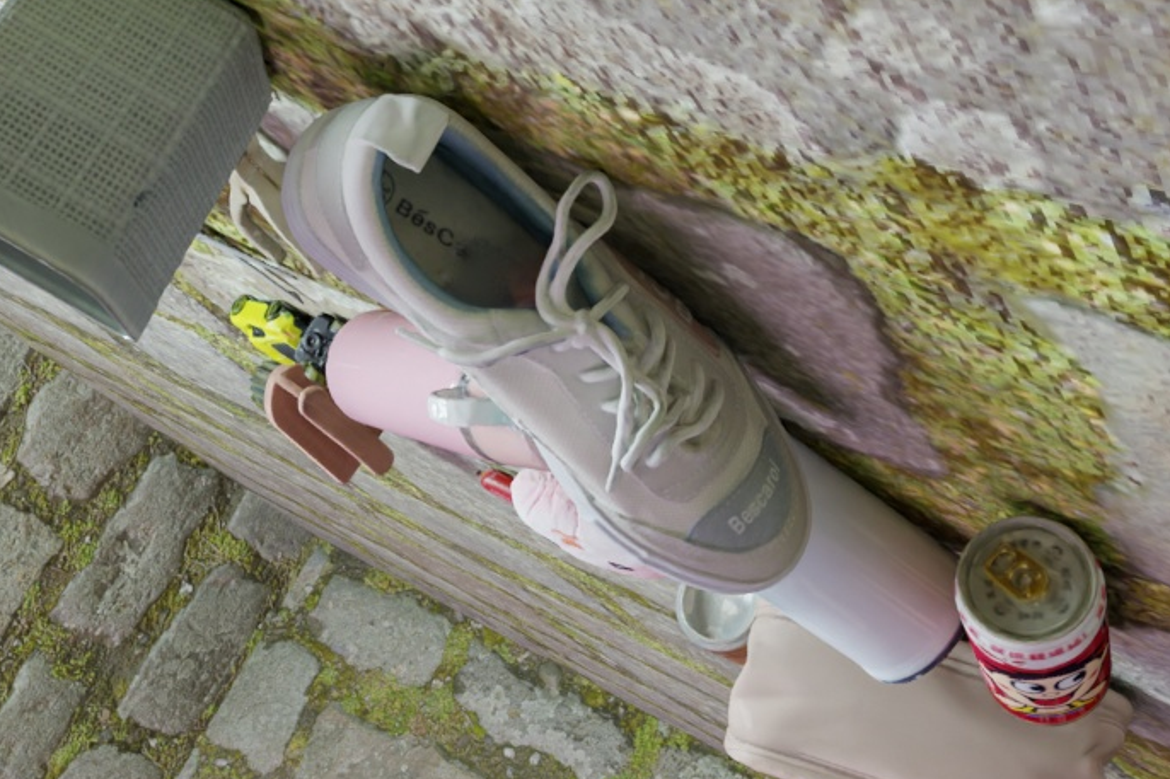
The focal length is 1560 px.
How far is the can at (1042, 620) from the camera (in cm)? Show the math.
Opposite edges: (1033, 517), (1033, 721)
True span parallel to the image plane ≈ 8.1 cm
Apparent span = 721 - 517 = 204 px
Distance = focal length * true span / apparent span = 1560 * 8.1 / 204 = 61.9 cm
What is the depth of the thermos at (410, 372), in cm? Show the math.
Opposite edges: (363, 312), (536, 469)
True span parallel to the image plane ≈ 11.5 cm
Apparent span = sqrt((536 - 363)^2 + (469 - 312)^2) = 234 px
Distance = focal length * true span / apparent span = 1560 * 11.5 / 234 = 76.7 cm
